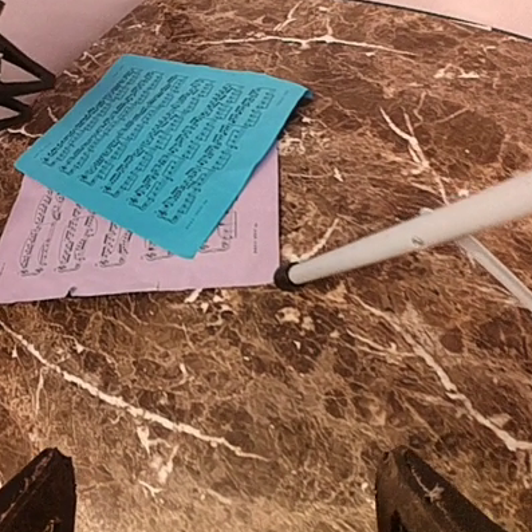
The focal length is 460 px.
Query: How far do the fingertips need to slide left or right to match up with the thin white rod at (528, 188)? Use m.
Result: Roughly 0.090m right.
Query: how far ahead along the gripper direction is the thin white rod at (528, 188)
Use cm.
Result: Approx. 5.0cm.
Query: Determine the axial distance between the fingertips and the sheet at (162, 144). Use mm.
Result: Close to 380mm.
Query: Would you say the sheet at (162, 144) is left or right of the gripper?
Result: Left, I think.
